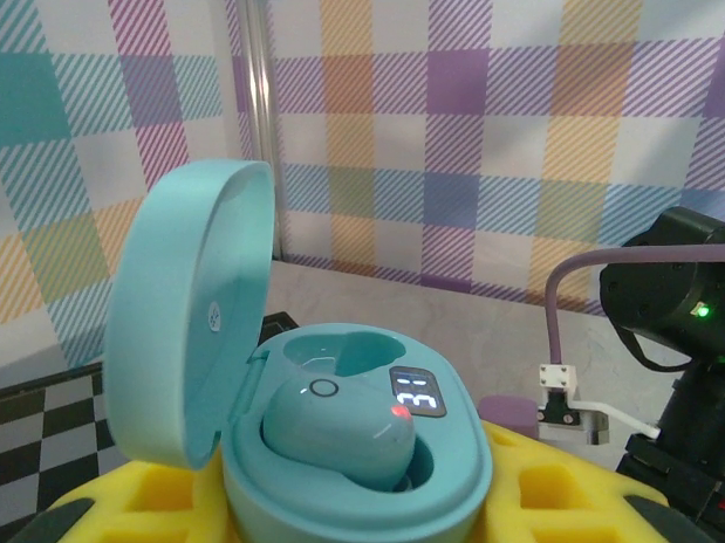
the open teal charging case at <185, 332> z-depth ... 0.050 m
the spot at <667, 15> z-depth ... 0.549 m
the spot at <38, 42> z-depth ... 0.475 m
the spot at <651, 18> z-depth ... 0.555 m
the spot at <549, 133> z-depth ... 0.647 m
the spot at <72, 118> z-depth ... 0.519 m
